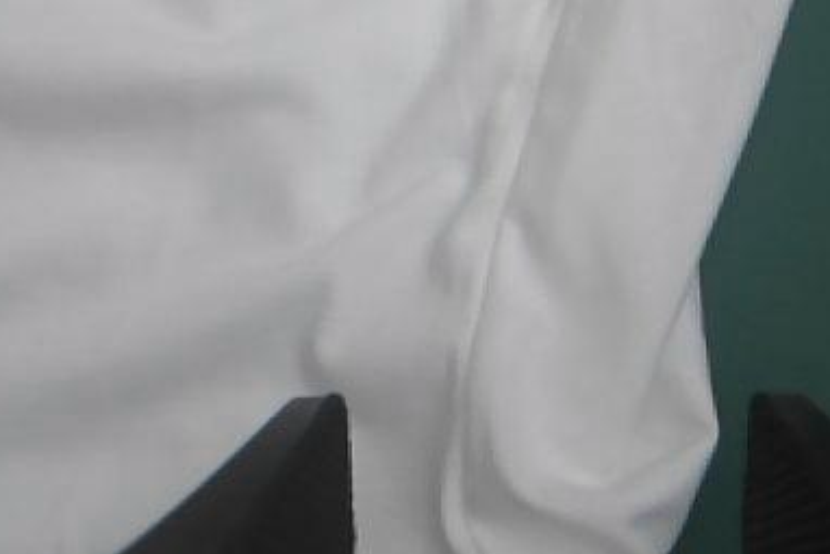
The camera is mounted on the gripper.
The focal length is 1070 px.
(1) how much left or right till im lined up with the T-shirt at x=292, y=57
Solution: 2.6 inches to the left
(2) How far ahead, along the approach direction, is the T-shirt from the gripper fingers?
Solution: 7.0 inches
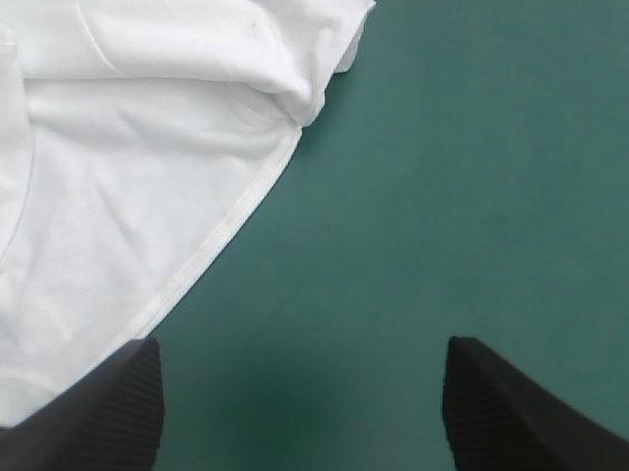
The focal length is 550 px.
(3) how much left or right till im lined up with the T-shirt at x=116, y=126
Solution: 3.9 inches to the left
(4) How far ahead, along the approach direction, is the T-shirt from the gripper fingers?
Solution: 7.9 inches
